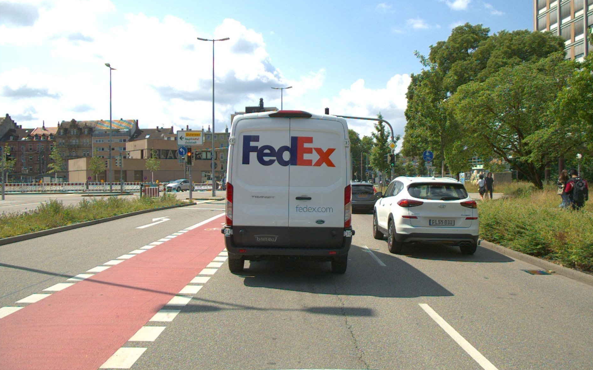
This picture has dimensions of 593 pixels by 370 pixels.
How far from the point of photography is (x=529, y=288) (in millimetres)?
7499

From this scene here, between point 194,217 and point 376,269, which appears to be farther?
point 194,217

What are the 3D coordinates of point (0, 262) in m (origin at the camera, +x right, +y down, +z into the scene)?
(-5.29, 1.32, 9.20)

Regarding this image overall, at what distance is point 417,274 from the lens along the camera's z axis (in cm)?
855

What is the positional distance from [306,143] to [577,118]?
1375 cm

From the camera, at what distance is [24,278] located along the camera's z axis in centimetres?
778

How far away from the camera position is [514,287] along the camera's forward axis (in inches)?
296

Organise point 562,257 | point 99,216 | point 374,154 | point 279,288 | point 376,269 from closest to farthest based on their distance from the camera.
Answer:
point 279,288 < point 376,269 < point 562,257 < point 99,216 < point 374,154

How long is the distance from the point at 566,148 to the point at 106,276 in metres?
31.9

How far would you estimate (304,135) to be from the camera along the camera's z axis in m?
7.66

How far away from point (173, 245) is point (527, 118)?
86.0 feet

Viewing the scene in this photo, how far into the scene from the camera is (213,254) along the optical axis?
10.4m

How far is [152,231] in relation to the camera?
14775mm

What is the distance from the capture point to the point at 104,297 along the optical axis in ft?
21.8

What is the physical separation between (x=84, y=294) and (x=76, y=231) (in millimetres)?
8485

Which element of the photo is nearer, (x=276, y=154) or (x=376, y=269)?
(x=276, y=154)

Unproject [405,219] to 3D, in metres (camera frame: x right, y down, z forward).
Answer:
(2.27, 0.68, 10.59)

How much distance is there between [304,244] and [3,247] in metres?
7.40

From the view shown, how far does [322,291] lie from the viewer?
7338 mm

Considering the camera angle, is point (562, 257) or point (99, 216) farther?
point (99, 216)

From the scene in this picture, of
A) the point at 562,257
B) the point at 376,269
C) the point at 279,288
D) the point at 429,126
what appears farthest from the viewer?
the point at 429,126

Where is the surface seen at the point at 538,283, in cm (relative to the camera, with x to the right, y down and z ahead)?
(375, 146, 790)

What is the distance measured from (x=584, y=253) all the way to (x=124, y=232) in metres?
11.3
